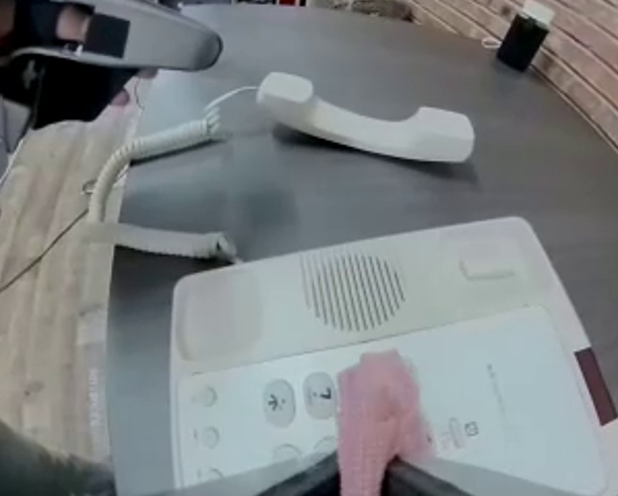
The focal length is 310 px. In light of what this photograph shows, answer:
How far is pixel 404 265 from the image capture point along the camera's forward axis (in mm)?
156

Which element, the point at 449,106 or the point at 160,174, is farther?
the point at 449,106

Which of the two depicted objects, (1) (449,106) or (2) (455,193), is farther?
(1) (449,106)

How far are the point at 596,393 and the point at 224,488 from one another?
161 millimetres

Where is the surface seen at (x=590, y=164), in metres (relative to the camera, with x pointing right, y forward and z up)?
(0.444, 0.382, 0.155)

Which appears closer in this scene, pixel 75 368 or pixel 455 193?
pixel 455 193

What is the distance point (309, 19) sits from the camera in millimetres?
535

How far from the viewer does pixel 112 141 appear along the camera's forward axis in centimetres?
146.5

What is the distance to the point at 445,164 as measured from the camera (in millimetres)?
305

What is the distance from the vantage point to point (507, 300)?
0.135 m

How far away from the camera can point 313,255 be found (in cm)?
16.7

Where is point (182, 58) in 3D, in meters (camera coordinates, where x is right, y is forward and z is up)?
(-0.070, 0.159, 0.103)

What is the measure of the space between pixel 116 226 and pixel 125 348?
0.086 m

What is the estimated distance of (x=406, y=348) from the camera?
0.428 ft

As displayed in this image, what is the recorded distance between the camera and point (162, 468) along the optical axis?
0.427 ft

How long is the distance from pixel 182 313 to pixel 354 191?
0.548ft

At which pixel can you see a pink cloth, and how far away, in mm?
[371,472], 78 mm
